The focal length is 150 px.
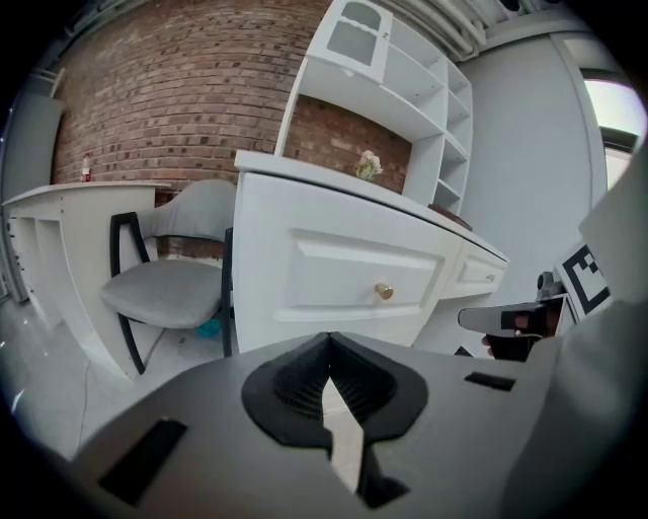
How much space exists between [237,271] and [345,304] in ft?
0.483

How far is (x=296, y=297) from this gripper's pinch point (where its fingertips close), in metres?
0.088

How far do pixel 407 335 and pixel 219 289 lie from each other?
0.528m

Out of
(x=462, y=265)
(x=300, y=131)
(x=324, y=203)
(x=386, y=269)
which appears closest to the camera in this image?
(x=324, y=203)

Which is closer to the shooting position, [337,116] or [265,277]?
[265,277]

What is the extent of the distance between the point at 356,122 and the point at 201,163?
90.0 cm

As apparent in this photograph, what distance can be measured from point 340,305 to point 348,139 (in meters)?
0.966

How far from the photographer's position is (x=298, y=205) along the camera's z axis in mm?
149

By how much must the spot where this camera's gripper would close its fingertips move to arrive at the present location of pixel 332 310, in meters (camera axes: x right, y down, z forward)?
(0.003, 0.022, 0.100)

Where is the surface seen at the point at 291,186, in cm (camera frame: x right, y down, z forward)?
(-3.3, -7.0, 14.0)

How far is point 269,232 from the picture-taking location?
15.0 cm

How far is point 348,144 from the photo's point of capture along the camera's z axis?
784mm

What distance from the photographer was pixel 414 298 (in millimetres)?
253

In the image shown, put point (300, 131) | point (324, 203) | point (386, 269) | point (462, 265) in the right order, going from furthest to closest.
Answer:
point (300, 131)
point (462, 265)
point (386, 269)
point (324, 203)

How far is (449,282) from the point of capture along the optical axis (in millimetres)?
278

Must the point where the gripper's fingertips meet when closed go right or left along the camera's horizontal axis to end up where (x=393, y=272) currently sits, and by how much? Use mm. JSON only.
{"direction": "right", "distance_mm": 93}

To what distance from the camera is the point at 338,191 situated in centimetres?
15.8

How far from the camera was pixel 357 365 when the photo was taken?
0.243ft

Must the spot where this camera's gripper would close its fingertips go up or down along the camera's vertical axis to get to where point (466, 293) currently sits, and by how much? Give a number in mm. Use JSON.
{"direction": "down", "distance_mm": 48}

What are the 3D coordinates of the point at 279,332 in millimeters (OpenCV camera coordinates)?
(-62, 105, 197)

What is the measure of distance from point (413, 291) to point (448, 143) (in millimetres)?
953

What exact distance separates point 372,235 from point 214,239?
0.690 meters

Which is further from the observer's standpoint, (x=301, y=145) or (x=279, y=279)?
(x=301, y=145)

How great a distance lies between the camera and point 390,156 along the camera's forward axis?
86.5cm

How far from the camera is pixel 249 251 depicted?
151mm

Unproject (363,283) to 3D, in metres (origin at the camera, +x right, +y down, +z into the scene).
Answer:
(0.054, 0.035, 0.206)

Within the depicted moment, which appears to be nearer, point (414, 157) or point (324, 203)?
point (324, 203)
